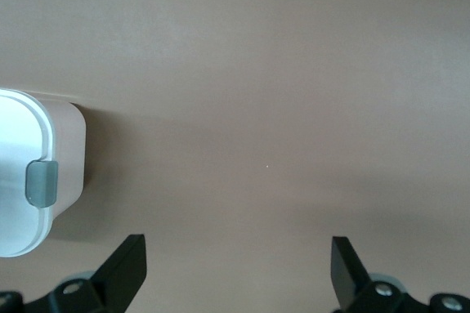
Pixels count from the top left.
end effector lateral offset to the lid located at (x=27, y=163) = left: 30.6 centimetres
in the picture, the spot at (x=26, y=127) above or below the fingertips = above
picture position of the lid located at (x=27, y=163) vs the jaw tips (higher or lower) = higher
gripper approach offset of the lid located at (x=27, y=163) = 26.3 centimetres
